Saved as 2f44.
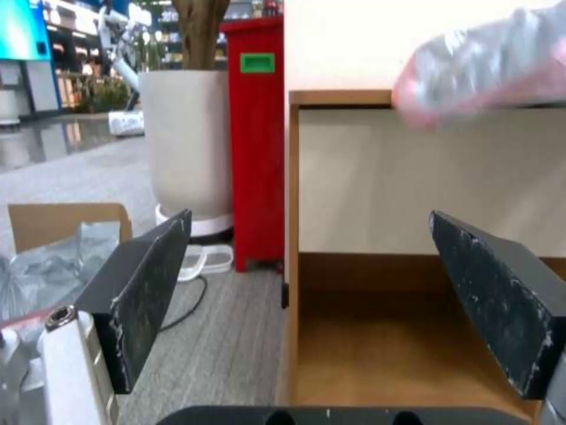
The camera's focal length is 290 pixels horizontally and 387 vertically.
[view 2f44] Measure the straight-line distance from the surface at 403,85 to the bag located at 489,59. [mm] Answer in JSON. {"value_mm": 81}
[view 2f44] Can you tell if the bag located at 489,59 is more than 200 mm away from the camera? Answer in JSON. {"value": true}
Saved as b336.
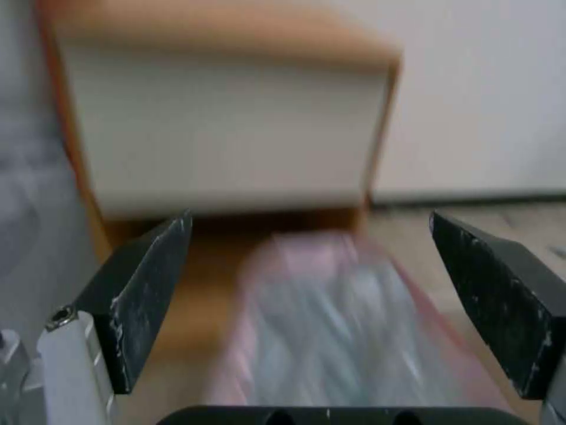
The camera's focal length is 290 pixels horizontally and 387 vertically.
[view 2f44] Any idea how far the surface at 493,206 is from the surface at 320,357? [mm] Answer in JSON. {"value_mm": 347}
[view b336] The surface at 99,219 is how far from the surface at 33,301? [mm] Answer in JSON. {"value_mm": 361}
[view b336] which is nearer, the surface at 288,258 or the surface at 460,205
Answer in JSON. {"value": "surface at 288,258"}
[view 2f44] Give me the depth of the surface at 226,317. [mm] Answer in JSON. {"value_mm": 775}
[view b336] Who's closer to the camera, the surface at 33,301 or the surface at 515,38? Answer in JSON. {"value": "surface at 33,301"}
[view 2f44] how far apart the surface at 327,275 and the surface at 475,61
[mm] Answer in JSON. {"value_mm": 520}
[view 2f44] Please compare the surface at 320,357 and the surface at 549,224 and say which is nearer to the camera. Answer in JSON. {"value": "surface at 549,224"}
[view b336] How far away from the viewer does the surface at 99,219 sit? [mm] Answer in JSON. {"value_mm": 357}
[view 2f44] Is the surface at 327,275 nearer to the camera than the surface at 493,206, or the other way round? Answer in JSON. {"value": "surface at 493,206"}
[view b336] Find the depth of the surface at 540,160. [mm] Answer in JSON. {"value_mm": 1082}
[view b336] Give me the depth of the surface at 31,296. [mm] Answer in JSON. {"value_mm": 572}
